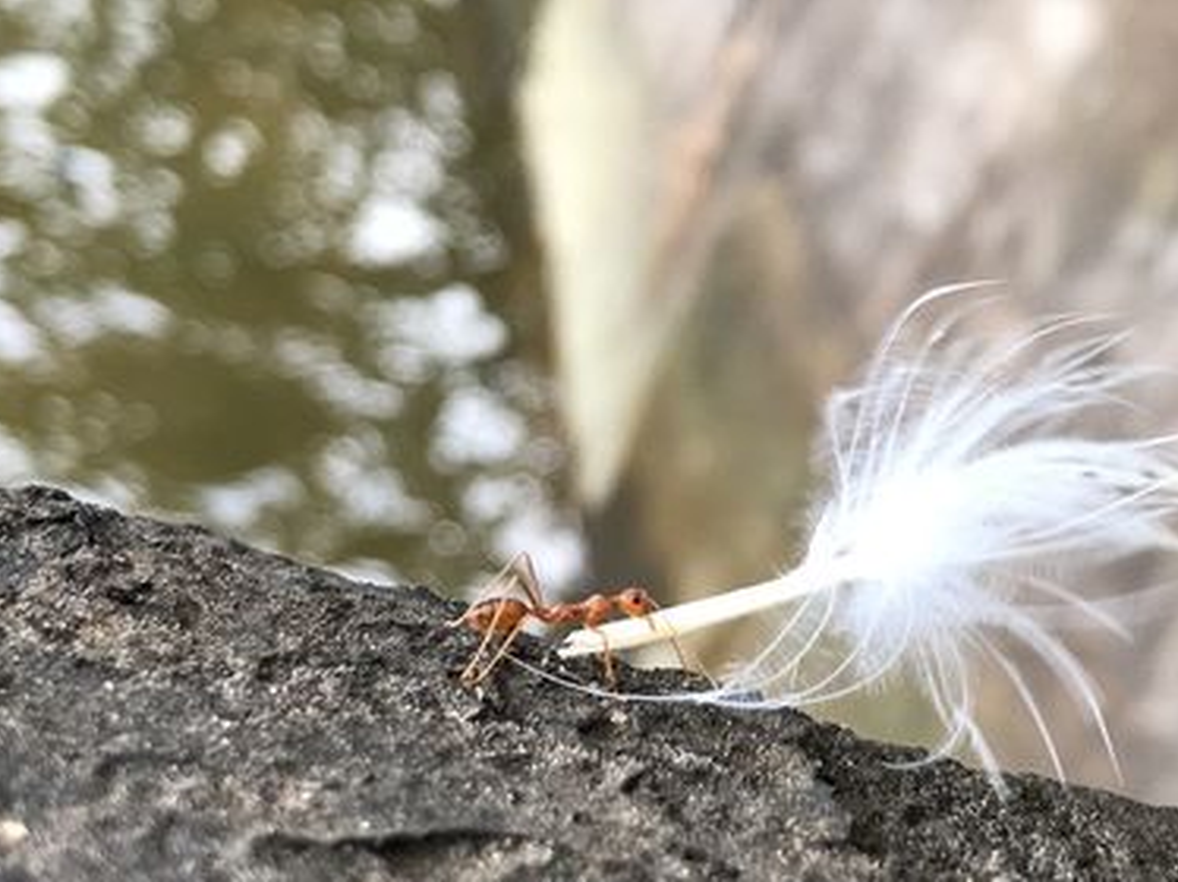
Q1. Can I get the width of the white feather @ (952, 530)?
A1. 20 millimeters.

